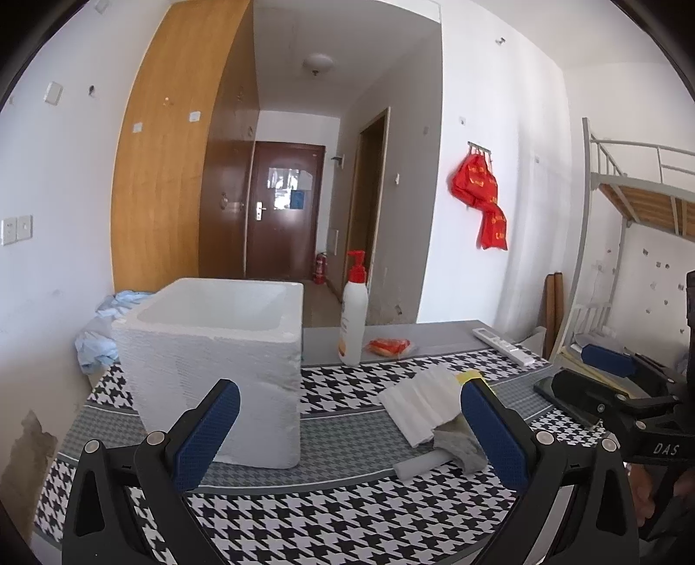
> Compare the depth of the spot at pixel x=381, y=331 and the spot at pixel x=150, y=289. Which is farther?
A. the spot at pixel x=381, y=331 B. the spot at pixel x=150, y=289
B
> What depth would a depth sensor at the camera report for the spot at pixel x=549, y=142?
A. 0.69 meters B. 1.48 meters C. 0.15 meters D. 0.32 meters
B
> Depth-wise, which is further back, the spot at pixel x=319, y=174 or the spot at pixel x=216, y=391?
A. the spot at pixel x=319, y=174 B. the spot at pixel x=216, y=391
A
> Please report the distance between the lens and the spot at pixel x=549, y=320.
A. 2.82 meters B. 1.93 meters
B
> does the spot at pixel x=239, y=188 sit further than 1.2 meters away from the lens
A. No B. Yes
B
